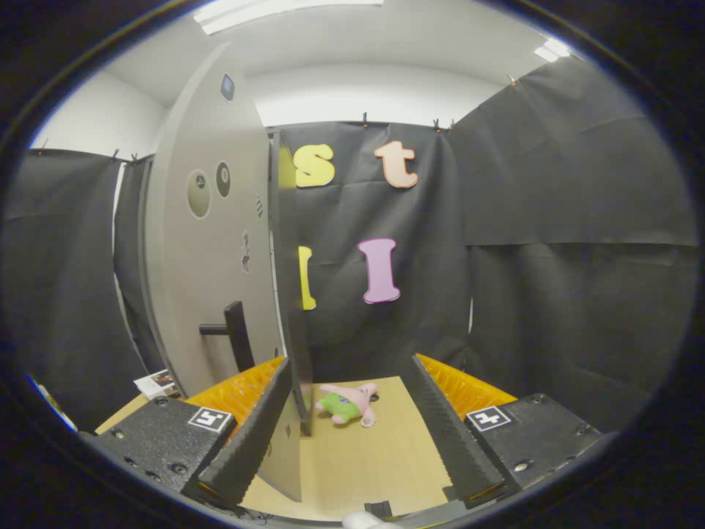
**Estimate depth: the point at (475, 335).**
Around 1028 mm.

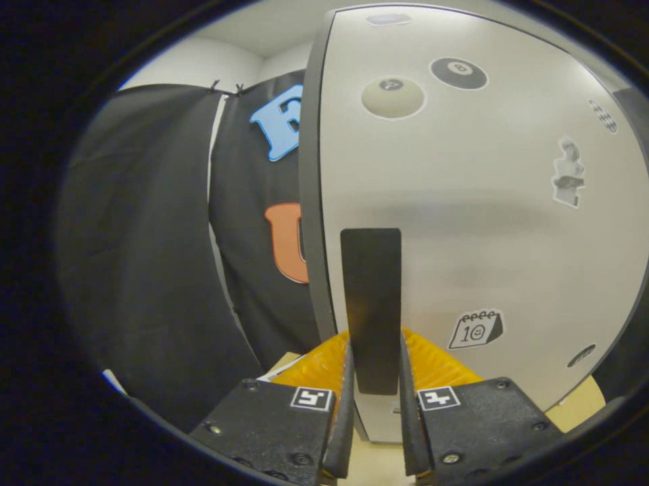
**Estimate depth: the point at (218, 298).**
Around 943 mm.

